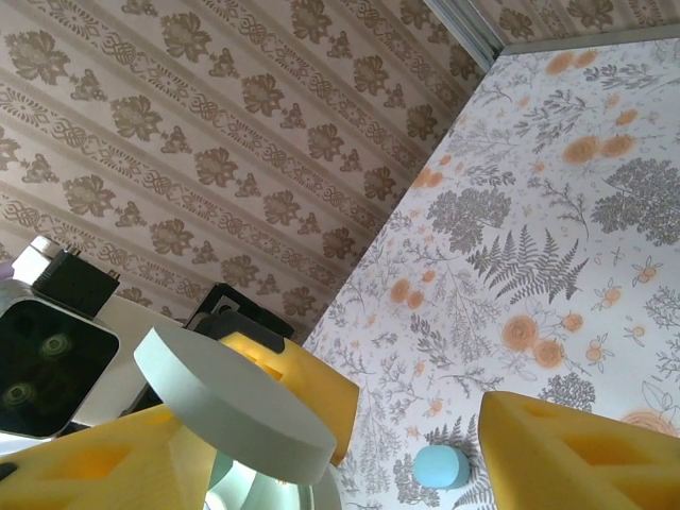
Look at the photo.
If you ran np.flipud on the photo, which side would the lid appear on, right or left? left
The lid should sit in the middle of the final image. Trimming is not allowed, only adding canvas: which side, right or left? left
